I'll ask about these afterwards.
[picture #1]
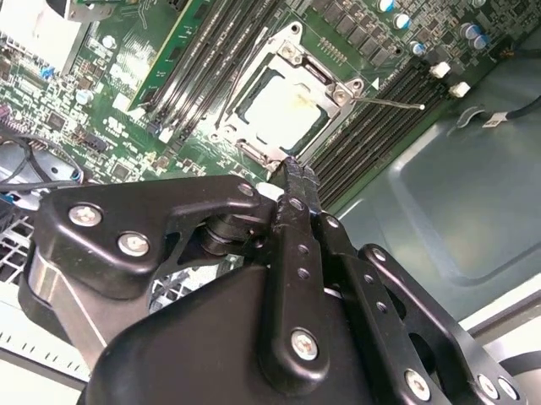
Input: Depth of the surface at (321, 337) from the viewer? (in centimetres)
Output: Approximately 6.7cm.
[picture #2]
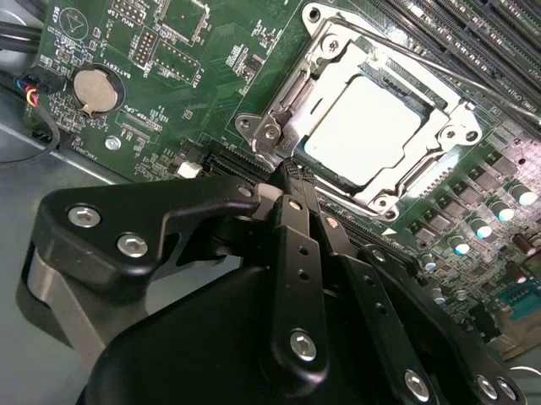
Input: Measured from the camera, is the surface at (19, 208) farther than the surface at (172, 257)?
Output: yes
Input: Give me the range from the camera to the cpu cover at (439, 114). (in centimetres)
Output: Maybe 14.9cm.
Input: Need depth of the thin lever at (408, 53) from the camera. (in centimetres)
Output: Roughly 14.0cm from the viewpoint.
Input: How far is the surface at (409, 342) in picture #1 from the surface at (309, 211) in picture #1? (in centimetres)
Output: Best guess: 5.9cm.
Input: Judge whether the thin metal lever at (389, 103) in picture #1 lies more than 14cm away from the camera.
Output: yes
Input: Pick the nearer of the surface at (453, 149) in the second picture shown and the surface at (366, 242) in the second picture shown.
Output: the surface at (453, 149) in the second picture shown
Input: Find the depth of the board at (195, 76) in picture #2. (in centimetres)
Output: About 15.2cm.
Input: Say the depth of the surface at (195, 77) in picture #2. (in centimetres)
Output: 15.3cm.
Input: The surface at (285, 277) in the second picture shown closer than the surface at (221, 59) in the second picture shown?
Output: yes
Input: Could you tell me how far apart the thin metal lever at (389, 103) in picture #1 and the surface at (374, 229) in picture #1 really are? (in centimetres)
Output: About 8.7cm apart.
